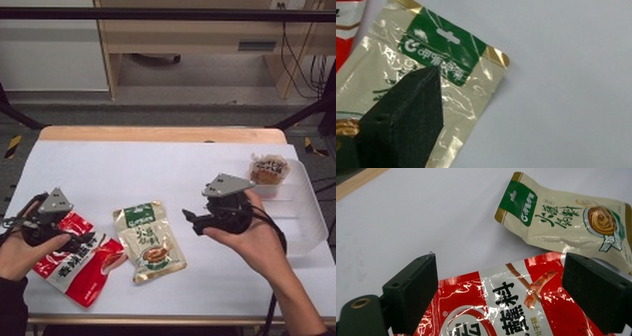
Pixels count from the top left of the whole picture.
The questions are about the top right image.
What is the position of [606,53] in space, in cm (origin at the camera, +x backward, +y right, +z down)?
(-31.2, 14.4, -3.5)

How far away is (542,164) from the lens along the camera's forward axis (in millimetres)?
240

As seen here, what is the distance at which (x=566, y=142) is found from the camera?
0.824 ft

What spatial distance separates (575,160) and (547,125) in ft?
0.128

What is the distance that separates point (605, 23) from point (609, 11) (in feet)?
0.092

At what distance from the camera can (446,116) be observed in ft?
0.829

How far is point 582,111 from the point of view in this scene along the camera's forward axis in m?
0.269

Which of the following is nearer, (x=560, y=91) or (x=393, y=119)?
(x=393, y=119)

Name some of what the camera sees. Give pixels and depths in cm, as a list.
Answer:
- beige pouch [371, 78]: 25.1 cm

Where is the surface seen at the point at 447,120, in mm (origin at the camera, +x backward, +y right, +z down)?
(-251, -30, 32)

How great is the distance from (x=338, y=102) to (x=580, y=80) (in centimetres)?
22.3

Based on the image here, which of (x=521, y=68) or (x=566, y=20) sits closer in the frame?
(x=521, y=68)

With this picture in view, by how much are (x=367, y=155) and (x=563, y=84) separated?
0.242m

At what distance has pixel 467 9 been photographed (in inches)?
13.14

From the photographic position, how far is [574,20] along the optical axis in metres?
0.338

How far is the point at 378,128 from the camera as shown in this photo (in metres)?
0.068

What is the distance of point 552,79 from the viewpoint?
288 millimetres

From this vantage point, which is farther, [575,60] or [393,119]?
[575,60]
